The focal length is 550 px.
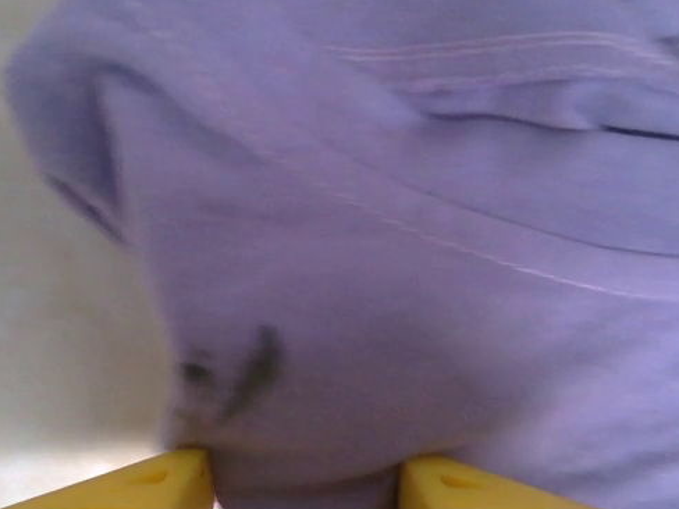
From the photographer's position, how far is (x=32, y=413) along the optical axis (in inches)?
4.48

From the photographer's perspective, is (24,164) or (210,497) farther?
(24,164)

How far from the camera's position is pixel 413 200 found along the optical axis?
0.101 metres

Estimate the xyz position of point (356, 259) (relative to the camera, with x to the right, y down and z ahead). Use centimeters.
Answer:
(0.3, 0.1, 9.7)

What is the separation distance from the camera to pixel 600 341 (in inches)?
4.10

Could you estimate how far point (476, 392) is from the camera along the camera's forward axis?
0.098m

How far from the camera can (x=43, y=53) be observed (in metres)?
0.096

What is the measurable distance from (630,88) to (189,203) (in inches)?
3.42

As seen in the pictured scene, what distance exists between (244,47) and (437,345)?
6.4cm

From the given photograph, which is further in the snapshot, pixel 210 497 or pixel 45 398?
pixel 45 398

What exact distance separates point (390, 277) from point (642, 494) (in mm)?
67

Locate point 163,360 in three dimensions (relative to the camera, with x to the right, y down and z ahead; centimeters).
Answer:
(-4.0, 2.4, 12.1)

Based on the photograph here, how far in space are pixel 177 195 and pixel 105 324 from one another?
42 mm

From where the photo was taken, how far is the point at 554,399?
0.336 feet

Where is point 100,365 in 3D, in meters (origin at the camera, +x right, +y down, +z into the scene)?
(-0.053, 0.025, 0.117)

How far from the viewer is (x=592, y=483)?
0.106 meters

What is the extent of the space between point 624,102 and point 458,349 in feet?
0.192

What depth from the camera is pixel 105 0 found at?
97 mm

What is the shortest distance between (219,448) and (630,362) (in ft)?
0.257

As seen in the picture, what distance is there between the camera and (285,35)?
103 mm
